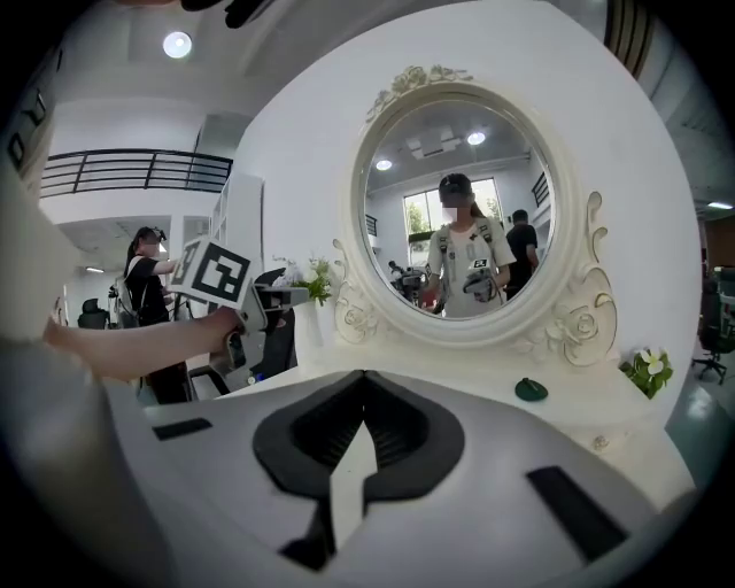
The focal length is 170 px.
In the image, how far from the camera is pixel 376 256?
44.1 cm

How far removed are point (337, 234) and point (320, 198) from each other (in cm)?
19.1

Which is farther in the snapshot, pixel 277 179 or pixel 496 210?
pixel 277 179

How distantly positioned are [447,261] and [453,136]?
29.7cm

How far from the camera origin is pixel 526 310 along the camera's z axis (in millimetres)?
236

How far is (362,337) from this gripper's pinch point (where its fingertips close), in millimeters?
366

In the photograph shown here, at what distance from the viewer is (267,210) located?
1030 mm

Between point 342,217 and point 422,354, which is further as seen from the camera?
point 342,217

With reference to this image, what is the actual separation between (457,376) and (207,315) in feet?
1.35

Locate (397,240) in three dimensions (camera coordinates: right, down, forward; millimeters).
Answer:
(73, -118, 408)

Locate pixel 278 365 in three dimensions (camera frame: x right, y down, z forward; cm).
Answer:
(-40.0, 34.2, 69.0)

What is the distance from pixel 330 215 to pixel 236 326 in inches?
17.92

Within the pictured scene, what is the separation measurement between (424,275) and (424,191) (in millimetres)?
195

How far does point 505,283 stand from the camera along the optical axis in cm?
27.9

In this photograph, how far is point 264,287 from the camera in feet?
0.68

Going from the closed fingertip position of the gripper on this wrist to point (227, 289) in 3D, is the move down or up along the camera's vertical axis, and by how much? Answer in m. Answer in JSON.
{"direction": "up", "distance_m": 0.052}

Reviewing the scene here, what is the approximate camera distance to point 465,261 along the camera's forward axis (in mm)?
323

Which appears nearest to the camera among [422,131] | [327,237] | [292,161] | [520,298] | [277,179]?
[520,298]

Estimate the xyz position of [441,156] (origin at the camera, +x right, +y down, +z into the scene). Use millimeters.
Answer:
(168, -303, 322)

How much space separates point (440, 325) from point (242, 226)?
1.31 metres

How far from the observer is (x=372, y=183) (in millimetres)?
428

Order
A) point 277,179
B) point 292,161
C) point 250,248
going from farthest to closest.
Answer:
point 250,248, point 277,179, point 292,161

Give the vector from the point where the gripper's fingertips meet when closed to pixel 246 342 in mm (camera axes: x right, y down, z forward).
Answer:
(-145, 14, 80)

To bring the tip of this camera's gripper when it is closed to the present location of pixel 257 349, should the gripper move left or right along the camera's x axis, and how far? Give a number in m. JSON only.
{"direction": "left", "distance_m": 0.139}

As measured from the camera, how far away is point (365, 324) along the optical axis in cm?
45.1

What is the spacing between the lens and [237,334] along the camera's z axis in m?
0.18
